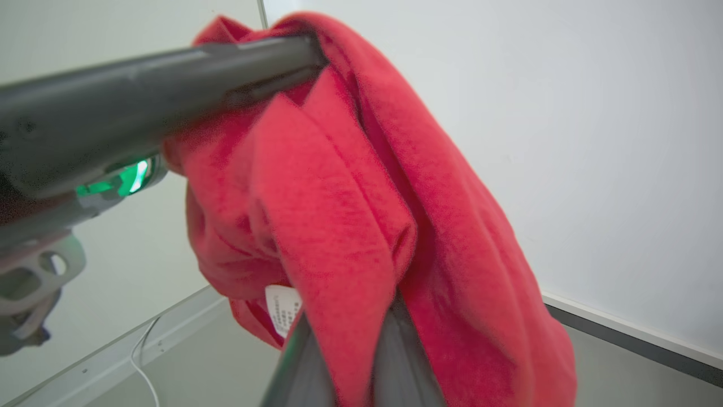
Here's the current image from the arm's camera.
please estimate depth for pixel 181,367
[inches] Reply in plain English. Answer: Estimated at 25.9 inches.
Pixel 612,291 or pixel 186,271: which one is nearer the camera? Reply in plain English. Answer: Pixel 612,291 is closest.
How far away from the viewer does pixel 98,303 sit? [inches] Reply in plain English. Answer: The camera is 22.7 inches from pixel 98,303.
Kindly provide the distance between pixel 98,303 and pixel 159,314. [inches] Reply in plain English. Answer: They're about 5.2 inches apart.
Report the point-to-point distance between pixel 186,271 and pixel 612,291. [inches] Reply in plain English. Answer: Estimated: 38.1 inches.
